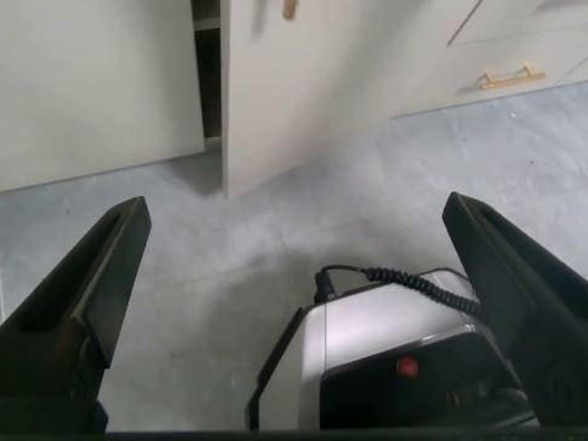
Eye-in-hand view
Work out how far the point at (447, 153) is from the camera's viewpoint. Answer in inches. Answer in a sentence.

Looking through the camera, the point at (447, 153) is about 37.0 inches away.

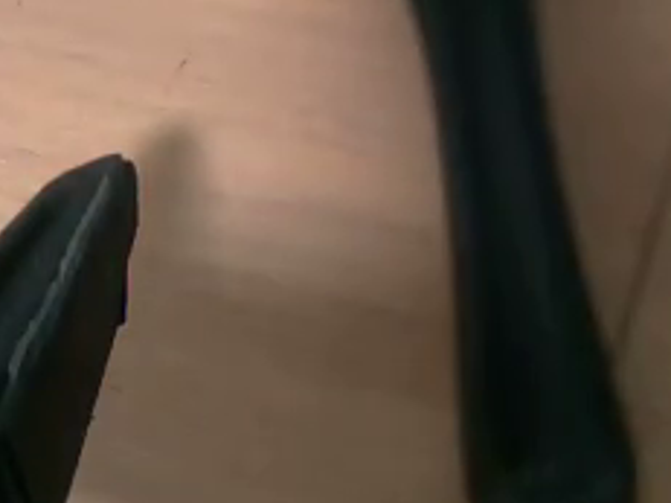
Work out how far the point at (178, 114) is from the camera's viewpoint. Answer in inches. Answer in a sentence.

Looking through the camera, the point at (178, 114) is about 6.4 inches away.

